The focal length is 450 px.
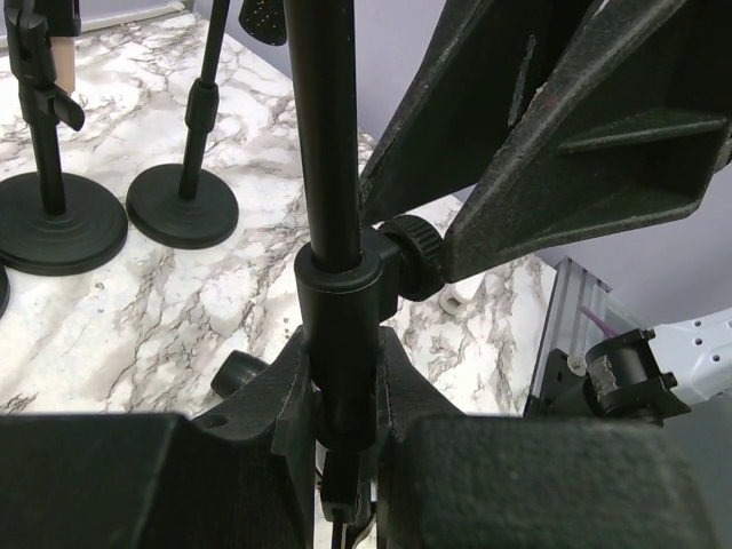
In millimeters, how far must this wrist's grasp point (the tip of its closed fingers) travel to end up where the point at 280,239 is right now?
377

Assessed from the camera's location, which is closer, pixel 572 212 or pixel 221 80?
pixel 572 212

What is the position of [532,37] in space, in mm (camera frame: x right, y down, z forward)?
(47, -70, 129)

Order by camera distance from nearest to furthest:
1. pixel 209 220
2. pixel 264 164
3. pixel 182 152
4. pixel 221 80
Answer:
1. pixel 209 220
2. pixel 182 152
3. pixel 264 164
4. pixel 221 80

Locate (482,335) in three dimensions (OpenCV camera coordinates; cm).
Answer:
(13.9, 6.9, 55.4)

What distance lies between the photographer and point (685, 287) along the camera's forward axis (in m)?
0.671

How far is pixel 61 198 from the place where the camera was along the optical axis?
14.91 inches

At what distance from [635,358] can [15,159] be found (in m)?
0.619

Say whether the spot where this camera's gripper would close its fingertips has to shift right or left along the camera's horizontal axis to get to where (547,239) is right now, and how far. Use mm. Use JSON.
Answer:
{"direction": "right", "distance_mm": 50}

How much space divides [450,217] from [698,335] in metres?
0.358

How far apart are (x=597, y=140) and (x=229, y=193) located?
0.449m

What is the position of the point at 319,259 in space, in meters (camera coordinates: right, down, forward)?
(-0.010, -0.004, 0.093)

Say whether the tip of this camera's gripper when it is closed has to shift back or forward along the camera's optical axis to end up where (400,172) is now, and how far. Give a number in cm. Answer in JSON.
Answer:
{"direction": "back", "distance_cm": 3.0}

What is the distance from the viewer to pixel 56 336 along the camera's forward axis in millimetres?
350

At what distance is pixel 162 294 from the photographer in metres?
0.410

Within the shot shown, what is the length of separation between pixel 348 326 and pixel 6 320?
37.0cm

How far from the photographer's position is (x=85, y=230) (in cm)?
39.4

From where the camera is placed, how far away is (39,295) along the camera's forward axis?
1.192 ft

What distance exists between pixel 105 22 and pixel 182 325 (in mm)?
482

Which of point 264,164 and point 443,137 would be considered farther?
point 264,164

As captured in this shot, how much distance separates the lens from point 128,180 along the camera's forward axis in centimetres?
46.7

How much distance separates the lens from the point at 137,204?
1.433ft

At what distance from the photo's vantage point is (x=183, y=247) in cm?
44.5

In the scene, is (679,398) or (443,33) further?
(679,398)

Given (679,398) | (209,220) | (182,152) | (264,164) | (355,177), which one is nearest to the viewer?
(355,177)

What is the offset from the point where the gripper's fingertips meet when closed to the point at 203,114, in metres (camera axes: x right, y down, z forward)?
(-0.135, -0.159, 0.228)

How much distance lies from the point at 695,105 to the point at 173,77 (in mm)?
637
